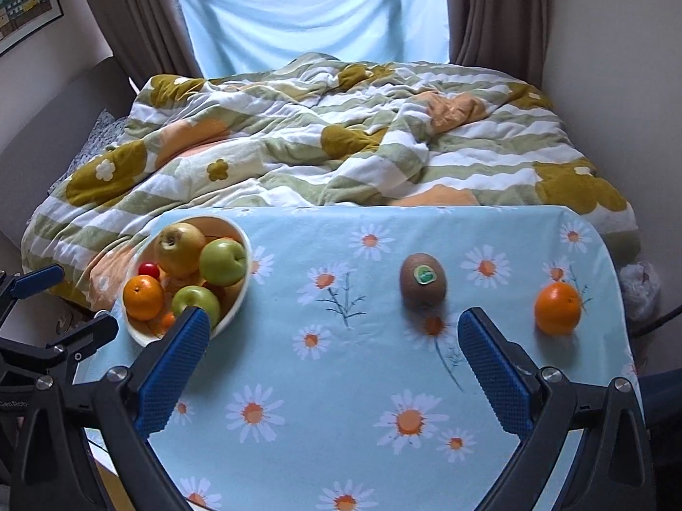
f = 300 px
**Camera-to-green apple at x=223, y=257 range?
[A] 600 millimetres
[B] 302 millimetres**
B

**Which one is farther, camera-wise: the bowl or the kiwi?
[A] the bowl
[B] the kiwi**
A

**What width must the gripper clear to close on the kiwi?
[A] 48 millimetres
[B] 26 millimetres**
A

